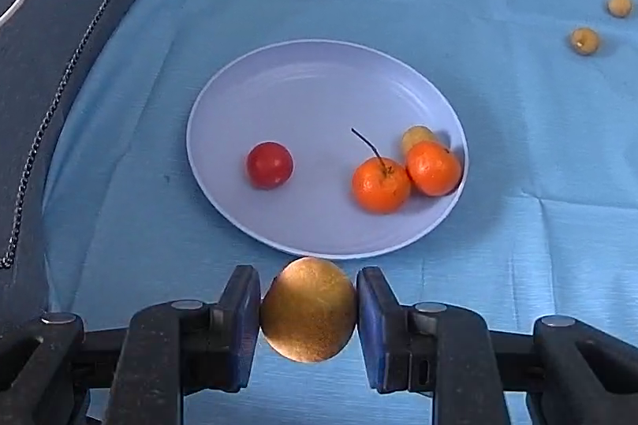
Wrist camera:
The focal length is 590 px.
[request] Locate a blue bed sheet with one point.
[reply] column 565, row 180
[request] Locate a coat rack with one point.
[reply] Coat rack not visible
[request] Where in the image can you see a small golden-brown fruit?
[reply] column 308, row 310
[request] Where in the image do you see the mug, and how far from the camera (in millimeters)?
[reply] No mug in this image
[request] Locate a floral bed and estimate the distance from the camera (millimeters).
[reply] Can't see any floral bed
